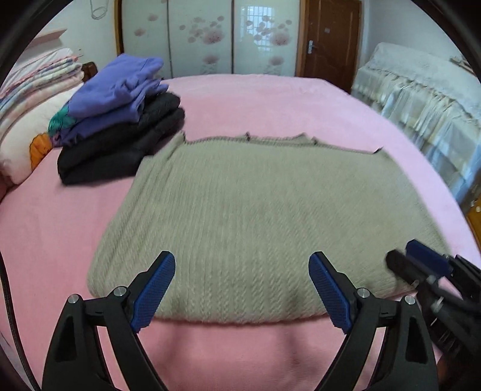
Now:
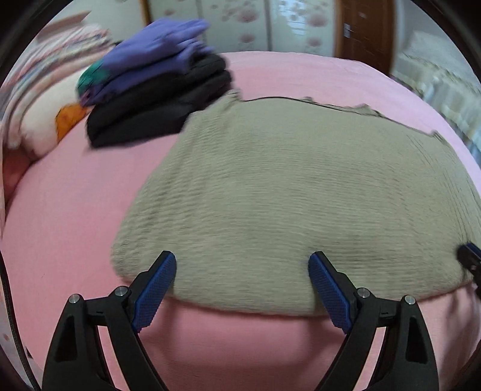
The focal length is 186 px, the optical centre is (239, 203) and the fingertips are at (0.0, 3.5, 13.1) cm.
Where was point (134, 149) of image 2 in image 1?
[99, 189]
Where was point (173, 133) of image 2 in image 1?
[130, 176]
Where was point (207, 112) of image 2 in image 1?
[155, 159]
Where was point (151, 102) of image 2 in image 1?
[110, 148]
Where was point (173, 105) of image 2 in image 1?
[127, 151]
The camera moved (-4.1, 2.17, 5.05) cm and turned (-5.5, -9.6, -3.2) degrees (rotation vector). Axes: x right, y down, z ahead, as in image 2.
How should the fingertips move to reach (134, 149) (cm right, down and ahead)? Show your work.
In image 1: (99, 189)
Lens distortion: too large to triangulate
Depth: about 24.2 cm
Right of the camera: about -16.1 cm
Down from the camera: about -8.3 cm
From the fingertips = (right, down, depth) - fingertips = (-16.1, -8.3, 24.2) - (0.0, 3.5, 13.1) = (-16.1, -11.8, 11.1) cm
If I closed now, would that point be between the fingertips? no
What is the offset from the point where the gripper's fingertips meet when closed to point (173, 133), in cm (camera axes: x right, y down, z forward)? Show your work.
In image 1: (130, 176)
Lens distortion: too large to triangulate
Depth: about 26.4 cm
Right of the camera: about -10.4 cm
Down from the camera: about -11.0 cm
From the fingertips = (right, down, depth) - fingertips = (-10.4, -11.0, 26.4) - (0.0, 3.5, 13.1) = (-10.4, -14.5, 13.3) cm
If I closed now, would that point be between the fingertips? no
